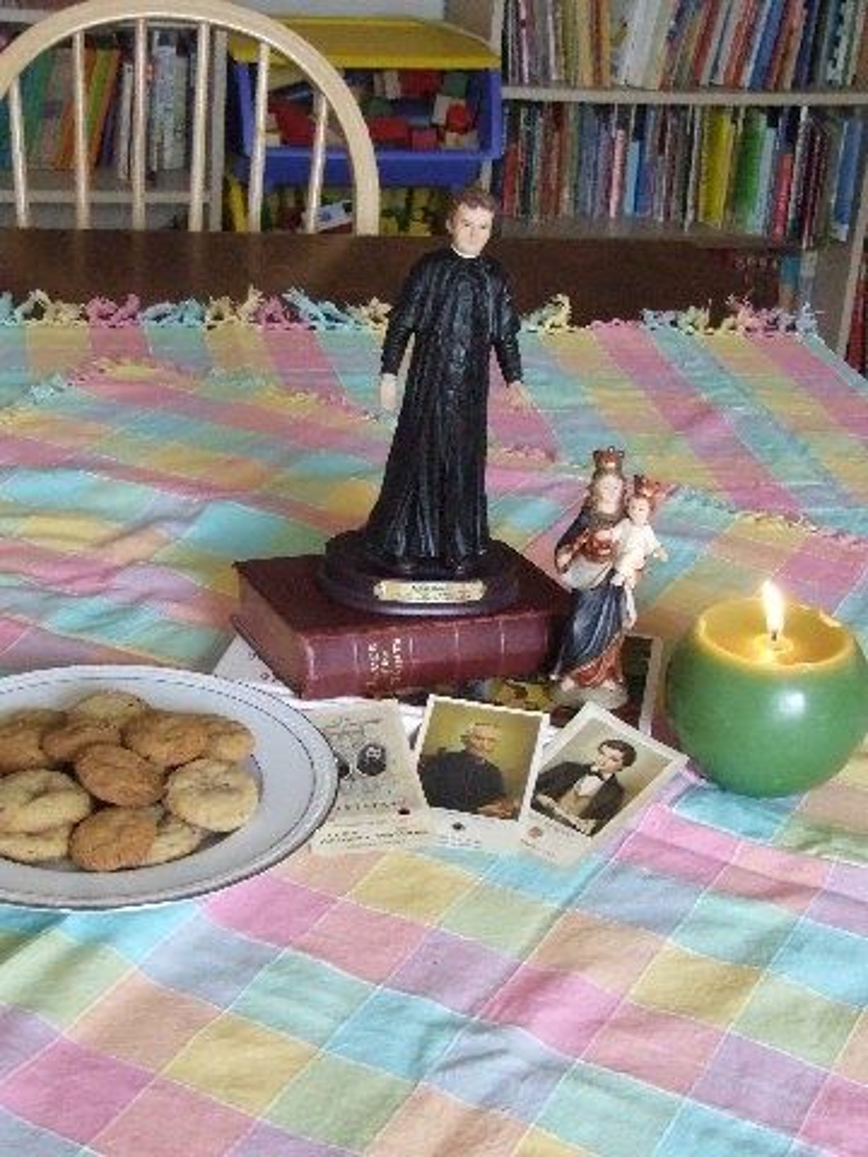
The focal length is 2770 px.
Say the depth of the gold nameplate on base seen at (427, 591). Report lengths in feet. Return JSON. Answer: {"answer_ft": 5.4}
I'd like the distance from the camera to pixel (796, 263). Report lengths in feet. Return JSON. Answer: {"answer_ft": 14.5}
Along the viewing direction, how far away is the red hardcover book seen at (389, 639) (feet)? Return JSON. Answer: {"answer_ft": 5.4}
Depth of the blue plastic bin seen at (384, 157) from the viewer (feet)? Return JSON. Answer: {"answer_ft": 12.6}
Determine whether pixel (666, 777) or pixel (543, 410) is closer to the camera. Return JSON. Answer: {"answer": "pixel (666, 777)"}
